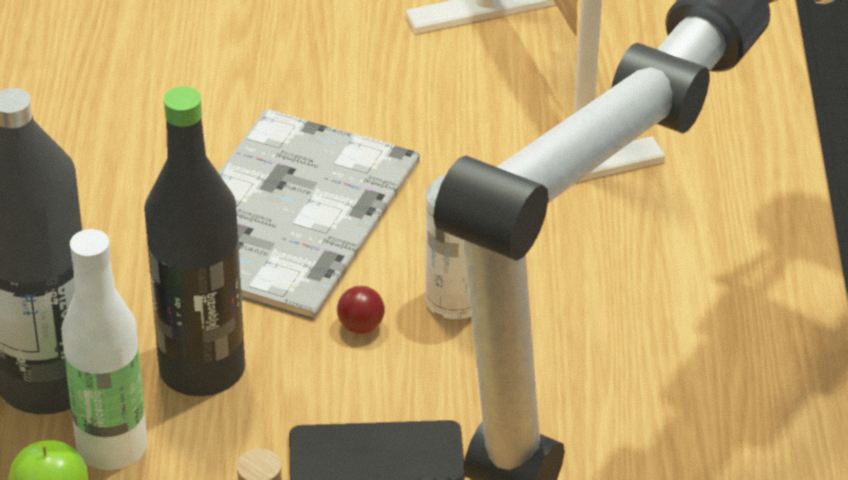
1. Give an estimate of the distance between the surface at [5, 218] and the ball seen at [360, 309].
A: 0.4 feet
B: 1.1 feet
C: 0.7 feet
B
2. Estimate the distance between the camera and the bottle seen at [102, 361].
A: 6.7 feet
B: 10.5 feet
A
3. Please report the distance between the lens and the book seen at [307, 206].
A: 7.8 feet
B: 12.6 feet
A
